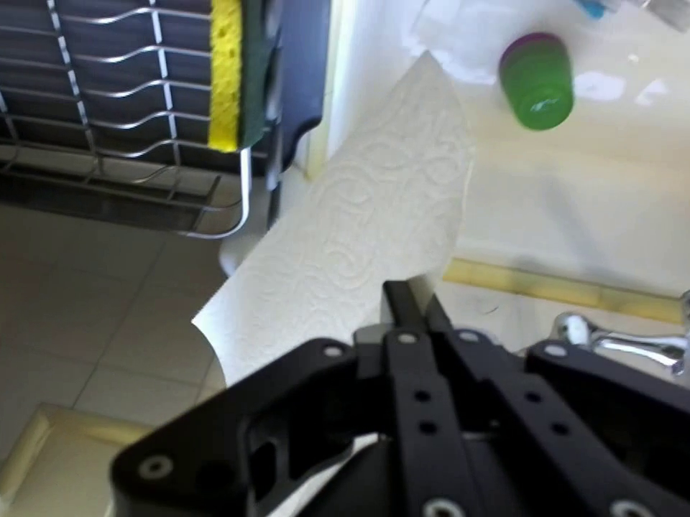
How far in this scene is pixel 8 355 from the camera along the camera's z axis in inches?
19.75

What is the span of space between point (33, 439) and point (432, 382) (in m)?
0.48

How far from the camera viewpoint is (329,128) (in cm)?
53.3

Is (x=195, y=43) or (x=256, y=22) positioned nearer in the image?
(x=256, y=22)

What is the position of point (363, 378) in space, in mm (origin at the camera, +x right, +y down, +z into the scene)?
(4, 28, 122)

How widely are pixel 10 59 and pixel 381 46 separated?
1.270 ft

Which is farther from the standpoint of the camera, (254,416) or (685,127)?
(685,127)

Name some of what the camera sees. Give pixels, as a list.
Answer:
- embossed sheet (363, 222)

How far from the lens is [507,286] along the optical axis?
67.8cm

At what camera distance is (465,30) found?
609 mm

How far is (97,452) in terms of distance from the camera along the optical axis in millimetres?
457

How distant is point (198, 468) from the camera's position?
84 mm

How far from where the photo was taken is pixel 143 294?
0.57 metres

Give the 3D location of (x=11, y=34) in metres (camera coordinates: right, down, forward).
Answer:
(-0.283, -0.191, 0.431)

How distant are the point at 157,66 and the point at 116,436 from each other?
329 mm

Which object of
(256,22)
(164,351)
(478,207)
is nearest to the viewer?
(256,22)

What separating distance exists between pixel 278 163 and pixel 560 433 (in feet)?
1.13

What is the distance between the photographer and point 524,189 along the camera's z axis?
0.71 metres
